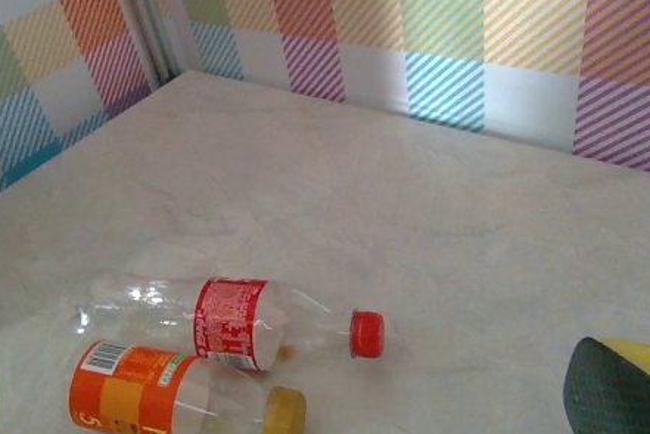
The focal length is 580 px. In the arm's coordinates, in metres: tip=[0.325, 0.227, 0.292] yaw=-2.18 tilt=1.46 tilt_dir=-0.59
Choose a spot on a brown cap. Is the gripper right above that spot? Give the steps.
Brown cap: at (283, 422)
Going straight down, the gripper lands: below the image
Offset right in the image ≈ -0.041 m
Offset up in the image ≈ 0.144 m
Image right, in the arm's axes = (cos(yaw), sin(yaw)) = (cos(-2.18), sin(-2.18)) = (-0.572, -0.820)
Image up, in the arm's axes = (-sin(yaw), cos(yaw)) = (0.820, -0.572)
Move = offset right × image right + offset up × image up = -0.041 × (-0.572, -0.820) + 0.144 × (0.820, -0.572) = (0.142, -0.049) m
Target = tip + move = (0.325, 0.227) + (0.142, -0.049) = (0.467, 0.178) m
Length of the move = √(0.142² + (-0.049)²) = 0.150 m
Lined up (within 0.02 m)? 0.150 ≥ 0.02, so no
